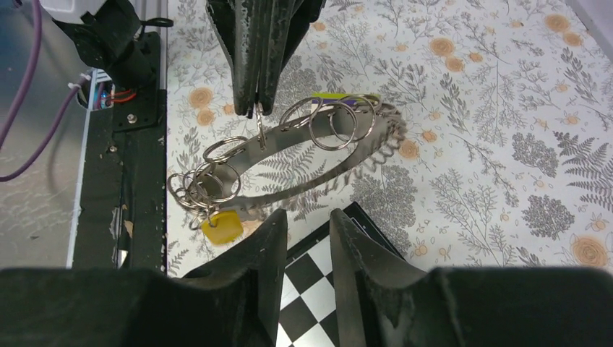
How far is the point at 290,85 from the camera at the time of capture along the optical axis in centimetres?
50.1

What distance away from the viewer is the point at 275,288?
0.346ft

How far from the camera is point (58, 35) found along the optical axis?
0.575 m

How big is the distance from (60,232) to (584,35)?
0.856 meters

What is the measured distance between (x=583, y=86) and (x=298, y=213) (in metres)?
0.474

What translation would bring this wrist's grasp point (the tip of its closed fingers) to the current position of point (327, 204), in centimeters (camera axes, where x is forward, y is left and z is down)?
(27.2, -2.4, 1.9)

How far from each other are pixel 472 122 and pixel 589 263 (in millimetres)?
226

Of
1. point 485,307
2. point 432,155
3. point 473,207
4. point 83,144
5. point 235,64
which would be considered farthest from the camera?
point 83,144

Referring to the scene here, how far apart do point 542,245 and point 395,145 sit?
8.72 inches

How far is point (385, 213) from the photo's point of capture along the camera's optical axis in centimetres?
41.2

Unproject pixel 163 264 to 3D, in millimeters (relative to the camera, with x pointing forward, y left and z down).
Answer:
(401, 189, 113)

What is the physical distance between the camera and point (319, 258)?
37.4 centimetres

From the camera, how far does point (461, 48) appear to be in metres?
0.511

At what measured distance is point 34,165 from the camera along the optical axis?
1.537ft

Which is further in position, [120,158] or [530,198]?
[120,158]

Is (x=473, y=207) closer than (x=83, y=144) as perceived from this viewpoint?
Yes

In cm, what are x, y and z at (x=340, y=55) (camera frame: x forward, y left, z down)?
(52.0, -5.2, -20.3)

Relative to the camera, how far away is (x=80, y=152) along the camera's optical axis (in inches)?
18.57

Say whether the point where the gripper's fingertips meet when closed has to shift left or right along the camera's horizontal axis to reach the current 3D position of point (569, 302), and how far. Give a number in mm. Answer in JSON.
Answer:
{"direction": "right", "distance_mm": 27}

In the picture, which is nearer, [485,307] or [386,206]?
[485,307]

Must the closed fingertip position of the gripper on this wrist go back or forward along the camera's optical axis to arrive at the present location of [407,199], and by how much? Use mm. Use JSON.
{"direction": "forward", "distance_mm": 268}

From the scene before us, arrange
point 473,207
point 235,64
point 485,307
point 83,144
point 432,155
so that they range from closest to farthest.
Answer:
point 485,307
point 235,64
point 473,207
point 432,155
point 83,144

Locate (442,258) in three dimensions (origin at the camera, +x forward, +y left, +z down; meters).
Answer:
(0.386, -0.164, 0.101)

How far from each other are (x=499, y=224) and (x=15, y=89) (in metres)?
0.788

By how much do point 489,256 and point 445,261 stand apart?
0.054 meters

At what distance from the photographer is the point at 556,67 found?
0.487 m

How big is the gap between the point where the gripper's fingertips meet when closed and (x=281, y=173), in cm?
29.6
